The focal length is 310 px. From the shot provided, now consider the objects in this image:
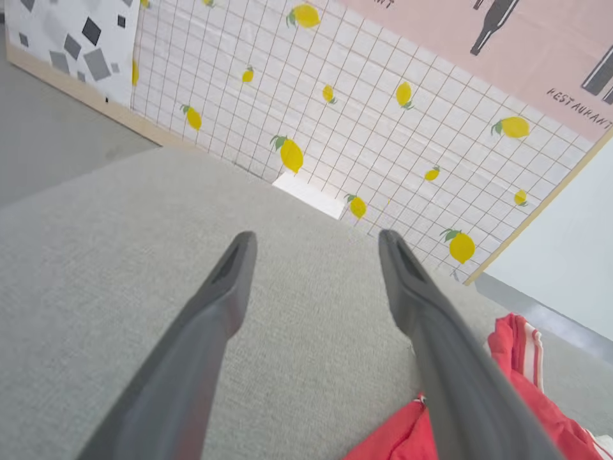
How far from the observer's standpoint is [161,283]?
26.6 centimetres

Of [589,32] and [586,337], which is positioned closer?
[589,32]

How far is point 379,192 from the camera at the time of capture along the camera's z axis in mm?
934

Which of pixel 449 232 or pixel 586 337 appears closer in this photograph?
pixel 449 232

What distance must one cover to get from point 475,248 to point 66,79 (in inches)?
58.37

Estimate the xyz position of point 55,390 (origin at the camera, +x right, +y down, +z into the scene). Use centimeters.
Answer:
(-15.2, 9.7, 18.5)

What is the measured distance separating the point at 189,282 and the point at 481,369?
0.840 ft

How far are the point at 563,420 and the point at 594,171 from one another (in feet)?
3.22

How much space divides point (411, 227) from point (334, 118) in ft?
1.33

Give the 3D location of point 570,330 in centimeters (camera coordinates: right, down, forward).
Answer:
(103.2, 39.4, 119.5)

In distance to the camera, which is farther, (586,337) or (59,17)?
(586,337)

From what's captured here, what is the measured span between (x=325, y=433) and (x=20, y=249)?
0.28m

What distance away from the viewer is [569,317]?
1169 millimetres

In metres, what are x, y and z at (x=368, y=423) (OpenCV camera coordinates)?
(0.047, 0.147, 0.239)

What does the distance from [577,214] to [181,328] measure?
128.9cm

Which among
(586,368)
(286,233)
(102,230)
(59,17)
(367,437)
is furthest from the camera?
(59,17)

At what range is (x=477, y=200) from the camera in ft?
2.85

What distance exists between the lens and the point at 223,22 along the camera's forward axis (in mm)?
811

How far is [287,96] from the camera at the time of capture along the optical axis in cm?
86.5

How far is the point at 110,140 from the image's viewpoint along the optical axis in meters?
1.00

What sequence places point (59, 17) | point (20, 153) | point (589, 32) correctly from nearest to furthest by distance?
1. point (589, 32)
2. point (20, 153)
3. point (59, 17)

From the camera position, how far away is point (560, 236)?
102.9cm

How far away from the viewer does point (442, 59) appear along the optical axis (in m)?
0.73
